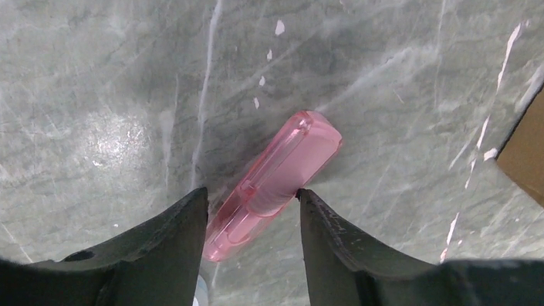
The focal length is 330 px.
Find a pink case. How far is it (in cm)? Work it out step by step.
Location: (273, 184)
Opposite edges: (247, 171), (285, 207)
Size in the image = √((285 - 247)² + (207 - 171)²) = 52 px
Physical size ≈ 2.3 cm
Depth = focal length × physical size / size in the image = 330 × 2.3 / 52 = 14.6 cm
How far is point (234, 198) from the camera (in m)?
0.145
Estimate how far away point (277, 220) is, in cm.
16.7
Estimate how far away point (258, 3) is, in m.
0.117
